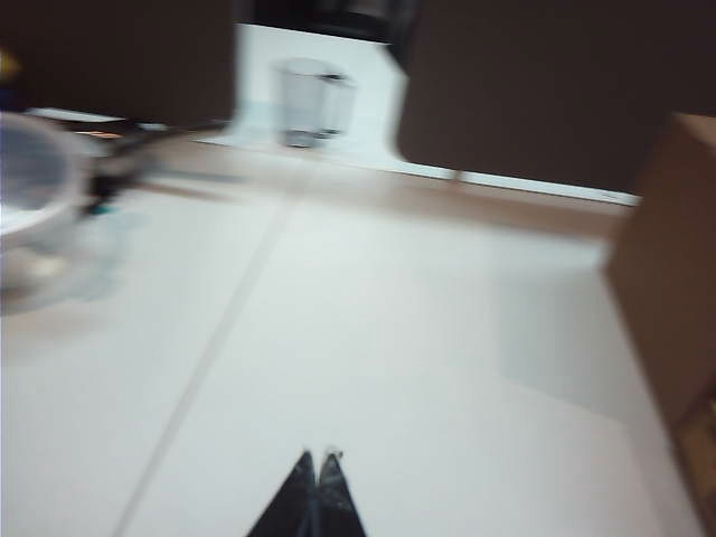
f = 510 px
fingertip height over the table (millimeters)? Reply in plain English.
The tips are 217 millimeters up.
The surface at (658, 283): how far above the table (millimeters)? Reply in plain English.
Its height is 64 millimeters.
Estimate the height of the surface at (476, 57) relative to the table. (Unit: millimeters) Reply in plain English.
Its height is 171 millimeters.
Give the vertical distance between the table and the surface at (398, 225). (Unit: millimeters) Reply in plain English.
It's 0 millimeters up.
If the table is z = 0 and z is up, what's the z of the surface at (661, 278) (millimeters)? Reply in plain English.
Its height is 70 millimeters.
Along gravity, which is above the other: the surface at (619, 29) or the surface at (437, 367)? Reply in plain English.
It's the surface at (619, 29).
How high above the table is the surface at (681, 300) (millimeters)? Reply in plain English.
It's 76 millimeters up.
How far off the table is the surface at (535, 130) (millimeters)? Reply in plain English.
It's 97 millimeters up.
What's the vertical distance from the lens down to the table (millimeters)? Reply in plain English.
The camera is at 304 millimeters.
